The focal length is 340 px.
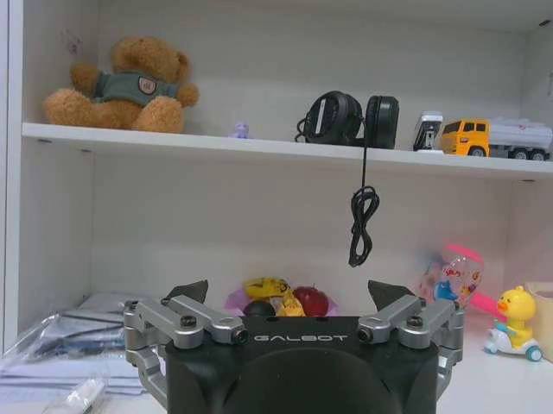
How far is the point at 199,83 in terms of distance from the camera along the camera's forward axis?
725 mm

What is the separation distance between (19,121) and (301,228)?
1.772 ft

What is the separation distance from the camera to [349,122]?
1.744 ft

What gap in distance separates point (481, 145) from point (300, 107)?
1.208 feet

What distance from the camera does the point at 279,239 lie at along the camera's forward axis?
0.763m

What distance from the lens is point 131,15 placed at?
0.703 m

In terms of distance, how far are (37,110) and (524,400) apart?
827 mm

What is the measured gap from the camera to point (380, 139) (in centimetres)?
54.8

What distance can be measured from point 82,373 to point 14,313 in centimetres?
14.7

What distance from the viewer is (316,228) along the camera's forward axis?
2.517ft

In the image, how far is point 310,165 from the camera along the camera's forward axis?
2.240 ft

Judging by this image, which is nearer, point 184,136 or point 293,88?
point 184,136

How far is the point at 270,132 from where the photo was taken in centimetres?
74.4

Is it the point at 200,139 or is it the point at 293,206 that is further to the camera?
the point at 293,206

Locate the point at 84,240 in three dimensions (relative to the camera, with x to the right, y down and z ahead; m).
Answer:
(-0.389, 0.062, 0.696)

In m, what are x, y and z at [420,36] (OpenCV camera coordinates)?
(0.332, -0.390, 0.752)

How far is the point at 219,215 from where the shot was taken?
74.8 centimetres

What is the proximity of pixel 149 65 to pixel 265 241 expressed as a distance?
421 millimetres

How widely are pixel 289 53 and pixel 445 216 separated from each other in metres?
0.513

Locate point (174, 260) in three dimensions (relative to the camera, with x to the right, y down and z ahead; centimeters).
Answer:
(-21.5, 11.3, 74.8)

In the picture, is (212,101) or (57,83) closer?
(57,83)
